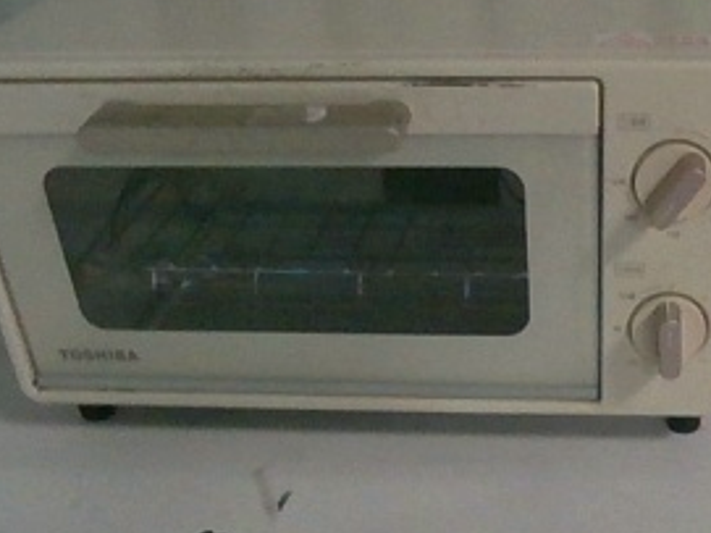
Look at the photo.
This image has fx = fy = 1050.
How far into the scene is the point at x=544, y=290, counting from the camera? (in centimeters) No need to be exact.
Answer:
44cm
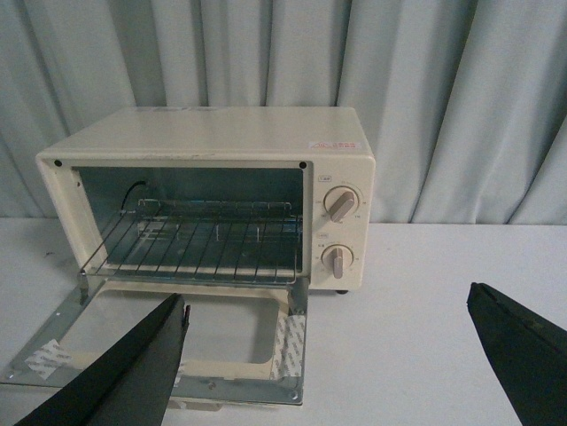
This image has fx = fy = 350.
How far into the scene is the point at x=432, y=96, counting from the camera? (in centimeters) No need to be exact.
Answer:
51cm
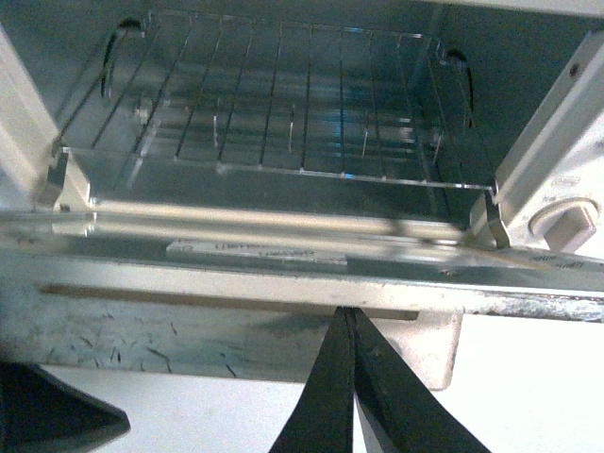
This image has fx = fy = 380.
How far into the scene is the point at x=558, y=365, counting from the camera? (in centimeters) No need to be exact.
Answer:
26cm
